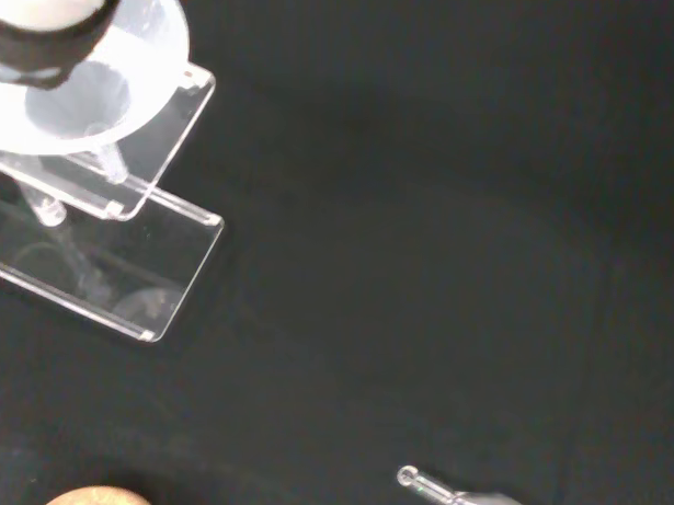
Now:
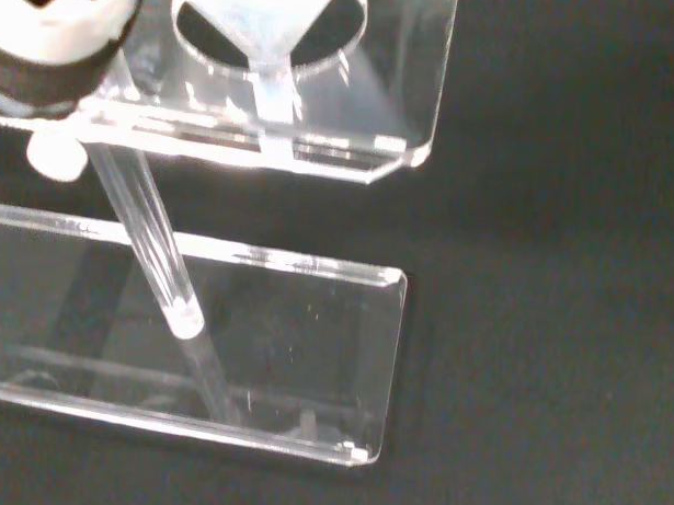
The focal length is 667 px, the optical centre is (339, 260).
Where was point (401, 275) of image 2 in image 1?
[220, 221]
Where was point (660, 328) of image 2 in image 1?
[383, 301]
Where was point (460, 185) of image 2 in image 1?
[292, 160]
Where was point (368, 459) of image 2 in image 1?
[152, 339]
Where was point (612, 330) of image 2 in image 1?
[350, 294]
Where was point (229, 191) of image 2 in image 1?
hidden
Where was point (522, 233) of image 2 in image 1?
[321, 210]
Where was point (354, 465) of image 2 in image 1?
[142, 340]
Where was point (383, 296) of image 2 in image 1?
[203, 231]
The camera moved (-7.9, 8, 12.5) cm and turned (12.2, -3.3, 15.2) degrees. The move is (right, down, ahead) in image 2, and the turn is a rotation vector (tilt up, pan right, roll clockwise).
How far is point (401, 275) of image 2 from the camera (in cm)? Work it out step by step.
Same point in image 1: (220, 221)
Lens distortion: small
Without the rotation = (220, 221) rotated by (-12.2, 3.3, -15.2) degrees = (270, 390)
Parallax in x = 270 - 401 = -131 px
Pixels from centre = 270 - 339 = -69 px
Depth = (focal length · move right - pixels from centre · move ahead) / parallax = (667 · (-7.9) - (-69) · 12.5) / (-131) = (-5269.3 - (-862.5)) / (-131) = -4406.8 / (-131) = 33.6 cm
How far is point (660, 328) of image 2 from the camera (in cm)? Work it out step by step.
Same point in image 1: (383, 301)
Lens distortion: small
Without the rotation = (383, 301) rotated by (-12.2, 3.3, -15.2) degrees = (453, 428)
Parallax in x = 453 - 660 = -207 px
Pixels from centre = 453 - 339 = 114 px
Depth = (focal length · move right - pixels from centre · move ahead) / parallax = (667 · (-7.9) - 114 · 12.5) / (-207) = (-5269.3 - 1425) / (-207) = -6694.3 / (-207) = 32.3 cm
